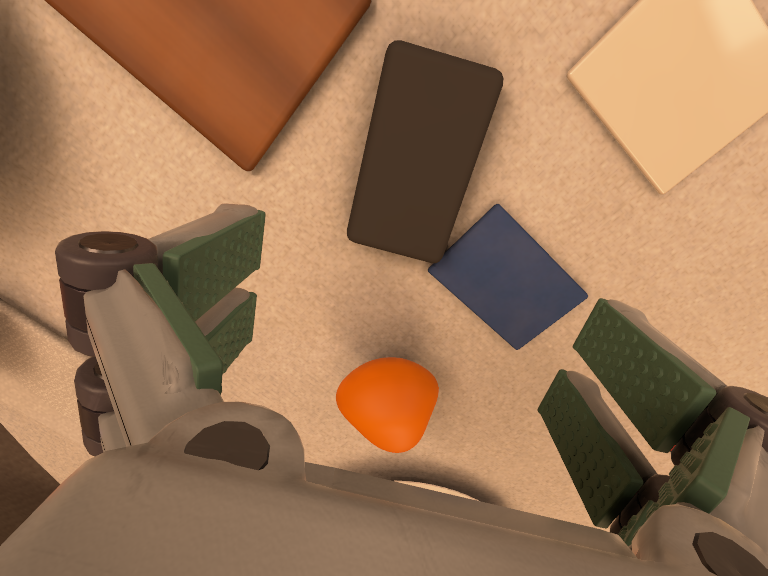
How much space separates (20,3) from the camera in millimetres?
251

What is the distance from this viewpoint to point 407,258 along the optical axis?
0.313 metres

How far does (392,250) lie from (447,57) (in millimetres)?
133

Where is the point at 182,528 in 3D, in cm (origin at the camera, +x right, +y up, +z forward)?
(-1.6, -1.9, 2.8)

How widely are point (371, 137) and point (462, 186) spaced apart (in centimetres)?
7.3

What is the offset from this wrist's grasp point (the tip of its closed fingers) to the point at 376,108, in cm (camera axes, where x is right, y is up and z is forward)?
(-1.6, 13.2, 11.5)

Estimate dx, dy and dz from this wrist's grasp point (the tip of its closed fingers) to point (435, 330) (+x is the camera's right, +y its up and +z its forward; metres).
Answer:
(0.038, -0.029, 0.214)

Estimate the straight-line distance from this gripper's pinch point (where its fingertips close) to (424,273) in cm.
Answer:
19.3

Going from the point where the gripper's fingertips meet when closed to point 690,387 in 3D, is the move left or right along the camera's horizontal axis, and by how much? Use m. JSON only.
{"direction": "right", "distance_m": 0.058}

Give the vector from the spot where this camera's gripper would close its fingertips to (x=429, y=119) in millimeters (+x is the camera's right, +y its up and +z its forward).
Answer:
(20, 124, 114)

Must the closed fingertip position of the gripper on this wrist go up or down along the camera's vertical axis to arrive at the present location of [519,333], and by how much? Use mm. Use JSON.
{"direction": "down", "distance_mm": 31}

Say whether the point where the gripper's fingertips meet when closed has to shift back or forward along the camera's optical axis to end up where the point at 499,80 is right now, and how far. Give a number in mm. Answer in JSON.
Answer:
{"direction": "forward", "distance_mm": 103}

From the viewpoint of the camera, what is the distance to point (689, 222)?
286 mm

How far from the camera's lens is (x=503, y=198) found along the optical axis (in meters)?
0.287

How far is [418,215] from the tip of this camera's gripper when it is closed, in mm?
157

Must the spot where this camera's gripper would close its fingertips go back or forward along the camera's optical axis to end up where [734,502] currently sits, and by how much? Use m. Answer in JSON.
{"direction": "back", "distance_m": 0.076}

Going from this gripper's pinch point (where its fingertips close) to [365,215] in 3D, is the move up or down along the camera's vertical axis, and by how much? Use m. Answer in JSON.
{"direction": "up", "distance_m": 0.066}

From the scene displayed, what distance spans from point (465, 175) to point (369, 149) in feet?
0.231

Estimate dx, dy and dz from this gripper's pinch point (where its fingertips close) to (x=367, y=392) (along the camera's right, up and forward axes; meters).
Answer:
(-0.024, -0.071, 0.154)

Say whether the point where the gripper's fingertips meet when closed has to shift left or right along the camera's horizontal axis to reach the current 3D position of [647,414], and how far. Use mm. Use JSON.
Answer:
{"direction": "right", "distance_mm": 55}
